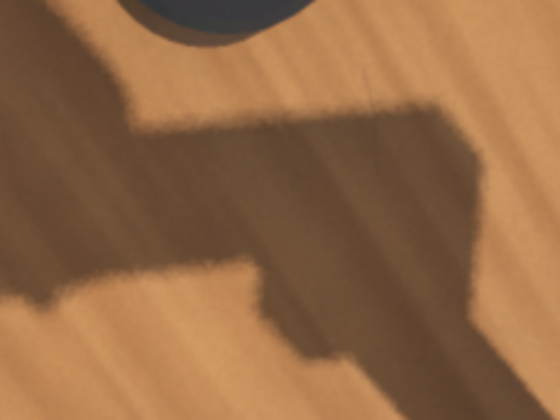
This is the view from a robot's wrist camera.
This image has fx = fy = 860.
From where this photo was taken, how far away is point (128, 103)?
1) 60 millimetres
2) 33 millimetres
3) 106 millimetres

3) 106 millimetres

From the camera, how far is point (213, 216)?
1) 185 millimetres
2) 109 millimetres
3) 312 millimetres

2) 109 millimetres

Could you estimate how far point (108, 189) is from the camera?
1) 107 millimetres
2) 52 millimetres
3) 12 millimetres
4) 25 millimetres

1) 107 millimetres

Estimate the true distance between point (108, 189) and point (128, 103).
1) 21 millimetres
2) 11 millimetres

2) 11 millimetres

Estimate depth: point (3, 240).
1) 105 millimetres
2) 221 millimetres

1) 105 millimetres

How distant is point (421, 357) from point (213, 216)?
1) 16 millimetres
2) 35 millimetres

2) 35 millimetres

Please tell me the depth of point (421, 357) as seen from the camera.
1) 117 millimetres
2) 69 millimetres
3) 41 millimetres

1) 117 millimetres

